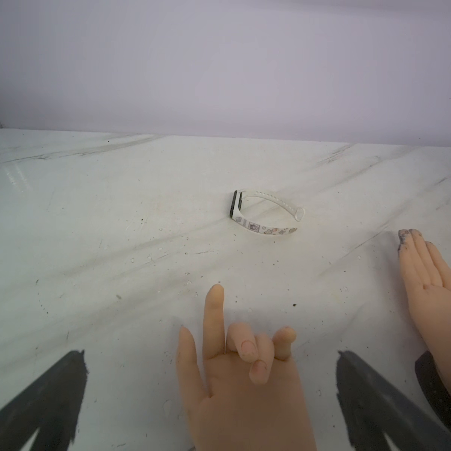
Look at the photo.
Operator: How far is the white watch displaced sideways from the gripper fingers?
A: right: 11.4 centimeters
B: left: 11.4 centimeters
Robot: A
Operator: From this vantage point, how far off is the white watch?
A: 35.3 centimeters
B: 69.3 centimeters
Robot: A
